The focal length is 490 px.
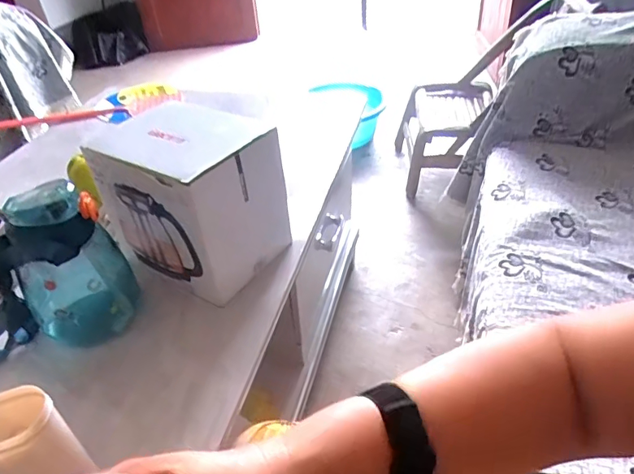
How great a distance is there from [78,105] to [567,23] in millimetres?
1858

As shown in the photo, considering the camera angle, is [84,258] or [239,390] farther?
[84,258]

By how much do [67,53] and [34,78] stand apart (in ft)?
0.760

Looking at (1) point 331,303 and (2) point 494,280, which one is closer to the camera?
(2) point 494,280

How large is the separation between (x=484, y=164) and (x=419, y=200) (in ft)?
1.479

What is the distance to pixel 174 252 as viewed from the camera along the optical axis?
0.643 metres

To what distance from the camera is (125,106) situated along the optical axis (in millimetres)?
1255

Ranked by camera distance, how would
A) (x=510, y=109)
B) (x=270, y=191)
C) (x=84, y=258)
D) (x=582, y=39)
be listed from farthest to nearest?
(x=510, y=109), (x=582, y=39), (x=270, y=191), (x=84, y=258)

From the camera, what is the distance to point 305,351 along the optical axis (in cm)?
97.8

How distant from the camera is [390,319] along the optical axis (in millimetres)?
1269

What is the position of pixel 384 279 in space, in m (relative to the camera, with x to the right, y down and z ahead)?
(0.187, 0.119, 1.369)

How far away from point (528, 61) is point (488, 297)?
1.811 feet

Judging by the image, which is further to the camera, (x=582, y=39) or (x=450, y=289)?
(x=450, y=289)

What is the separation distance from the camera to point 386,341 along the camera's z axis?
1220mm

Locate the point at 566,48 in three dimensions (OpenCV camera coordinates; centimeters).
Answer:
(50.0, -37.9, 98.4)

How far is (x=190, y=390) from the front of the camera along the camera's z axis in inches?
23.39

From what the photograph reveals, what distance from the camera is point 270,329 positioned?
0.668 meters

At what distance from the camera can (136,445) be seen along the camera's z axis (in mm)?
547

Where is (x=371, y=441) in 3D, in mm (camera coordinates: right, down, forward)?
(29, 109, 260)

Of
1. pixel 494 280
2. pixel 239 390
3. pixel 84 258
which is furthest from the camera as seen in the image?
pixel 494 280

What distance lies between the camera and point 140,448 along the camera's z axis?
1.791ft

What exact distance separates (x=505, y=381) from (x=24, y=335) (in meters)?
0.588

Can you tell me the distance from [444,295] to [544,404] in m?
1.033
